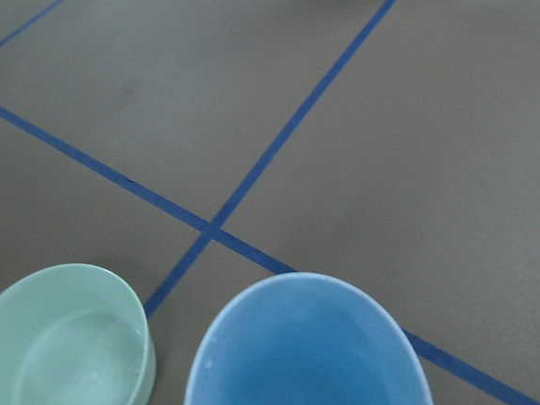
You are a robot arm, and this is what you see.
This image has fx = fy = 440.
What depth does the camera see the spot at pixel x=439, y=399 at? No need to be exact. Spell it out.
twenty-five centimetres
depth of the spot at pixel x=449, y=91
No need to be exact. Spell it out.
thirty-nine centimetres
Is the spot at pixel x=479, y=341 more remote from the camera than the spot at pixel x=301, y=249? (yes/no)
no
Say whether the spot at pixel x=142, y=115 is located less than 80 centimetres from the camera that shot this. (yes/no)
yes
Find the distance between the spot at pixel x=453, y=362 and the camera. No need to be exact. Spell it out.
twenty-six centimetres
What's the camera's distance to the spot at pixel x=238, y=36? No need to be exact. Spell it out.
forty-eight centimetres
